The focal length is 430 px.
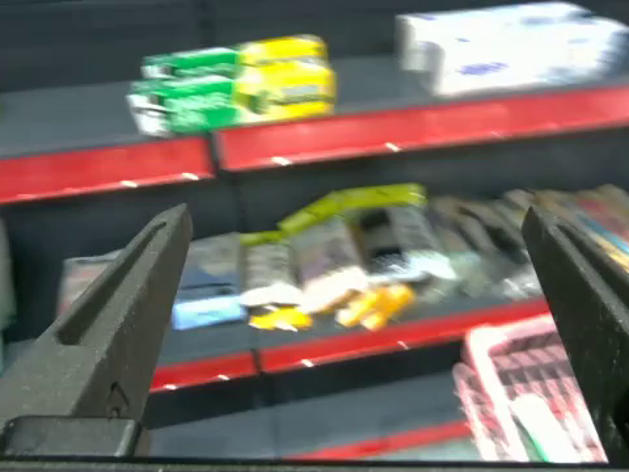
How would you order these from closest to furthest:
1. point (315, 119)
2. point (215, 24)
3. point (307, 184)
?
point (315, 119), point (215, 24), point (307, 184)

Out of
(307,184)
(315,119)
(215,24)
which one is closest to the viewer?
(315,119)

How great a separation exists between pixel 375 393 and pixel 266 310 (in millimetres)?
438

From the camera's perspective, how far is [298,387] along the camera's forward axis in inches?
41.03

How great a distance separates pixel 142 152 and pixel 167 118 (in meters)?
0.042

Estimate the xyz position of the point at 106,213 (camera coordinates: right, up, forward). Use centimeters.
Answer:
(-41.1, 4.4, 85.1)

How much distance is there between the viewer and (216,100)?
1.335ft

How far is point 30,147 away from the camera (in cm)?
40.4

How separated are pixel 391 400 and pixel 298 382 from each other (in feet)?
0.748

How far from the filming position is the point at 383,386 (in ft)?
3.417

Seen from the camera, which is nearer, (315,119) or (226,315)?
(315,119)

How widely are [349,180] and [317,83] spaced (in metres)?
0.490

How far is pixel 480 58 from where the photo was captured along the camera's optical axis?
440 millimetres

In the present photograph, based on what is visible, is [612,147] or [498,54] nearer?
[498,54]

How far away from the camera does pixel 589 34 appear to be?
45.8cm

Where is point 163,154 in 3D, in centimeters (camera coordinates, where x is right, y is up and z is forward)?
(-14.9, 8.0, 42.1)

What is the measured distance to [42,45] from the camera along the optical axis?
62.5 centimetres

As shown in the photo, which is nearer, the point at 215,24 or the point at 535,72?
the point at 535,72

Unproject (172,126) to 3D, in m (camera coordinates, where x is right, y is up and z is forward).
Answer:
(-0.136, 0.104, 0.412)

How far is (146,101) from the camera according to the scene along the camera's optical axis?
39.4 centimetres

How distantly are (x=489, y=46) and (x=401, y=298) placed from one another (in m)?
0.414

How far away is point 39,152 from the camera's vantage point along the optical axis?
40.4 cm

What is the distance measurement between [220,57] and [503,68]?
0.987 feet
